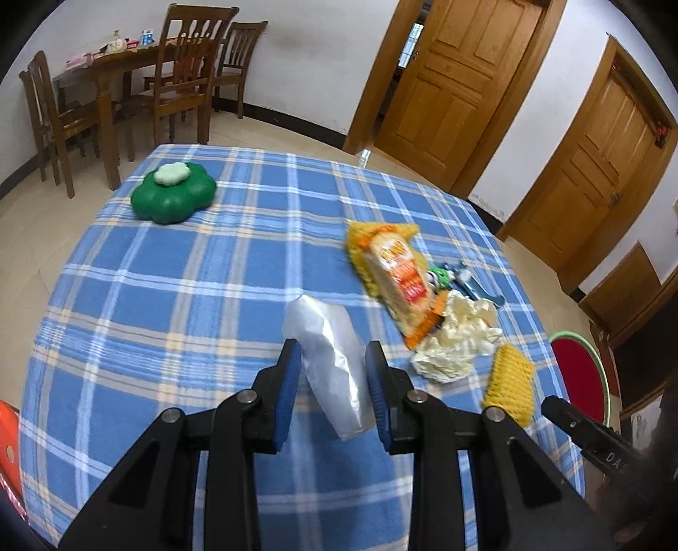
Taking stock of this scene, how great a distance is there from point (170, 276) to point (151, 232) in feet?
0.199

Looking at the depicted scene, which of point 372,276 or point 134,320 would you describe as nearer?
point 134,320

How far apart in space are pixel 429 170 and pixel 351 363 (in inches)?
83.44

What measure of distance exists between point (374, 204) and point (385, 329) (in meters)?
0.184

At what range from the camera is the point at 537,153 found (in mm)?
1175

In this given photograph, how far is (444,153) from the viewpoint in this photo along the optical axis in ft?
5.632

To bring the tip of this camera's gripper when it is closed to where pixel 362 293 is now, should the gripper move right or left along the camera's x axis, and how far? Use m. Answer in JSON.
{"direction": "right", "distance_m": 0.023}

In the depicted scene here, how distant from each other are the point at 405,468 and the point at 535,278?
202.1cm

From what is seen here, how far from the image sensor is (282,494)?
0.111 m

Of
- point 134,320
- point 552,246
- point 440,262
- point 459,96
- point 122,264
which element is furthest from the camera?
point 552,246

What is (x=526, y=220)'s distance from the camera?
65.77 inches

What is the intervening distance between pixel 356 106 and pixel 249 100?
95.5 centimetres

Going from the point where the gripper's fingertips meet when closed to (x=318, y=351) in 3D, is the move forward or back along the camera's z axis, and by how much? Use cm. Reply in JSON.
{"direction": "back", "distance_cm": 1.9}

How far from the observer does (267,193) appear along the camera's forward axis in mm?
279

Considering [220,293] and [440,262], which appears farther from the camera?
[440,262]

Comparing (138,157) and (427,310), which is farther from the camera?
(138,157)

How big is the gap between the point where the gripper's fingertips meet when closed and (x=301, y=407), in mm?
54

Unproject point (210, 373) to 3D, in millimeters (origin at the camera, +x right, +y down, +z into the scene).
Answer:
(-80, 60, 146)

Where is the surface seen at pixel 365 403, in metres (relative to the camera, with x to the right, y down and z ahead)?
(0.013, 0.052, 0.101)

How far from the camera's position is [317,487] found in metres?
0.119

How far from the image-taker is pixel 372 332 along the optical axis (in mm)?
201

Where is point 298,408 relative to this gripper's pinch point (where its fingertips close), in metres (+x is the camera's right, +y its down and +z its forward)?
(-0.023, 0.046, 0.019)

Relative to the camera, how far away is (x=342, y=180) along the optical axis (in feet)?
1.129

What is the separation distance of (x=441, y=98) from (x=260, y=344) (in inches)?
82.74

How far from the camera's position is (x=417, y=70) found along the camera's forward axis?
1.453m

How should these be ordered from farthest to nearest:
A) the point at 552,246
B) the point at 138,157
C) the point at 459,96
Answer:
1. the point at 552,246
2. the point at 459,96
3. the point at 138,157

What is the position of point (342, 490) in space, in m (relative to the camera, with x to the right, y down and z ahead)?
(0.004, 0.127, 0.120)
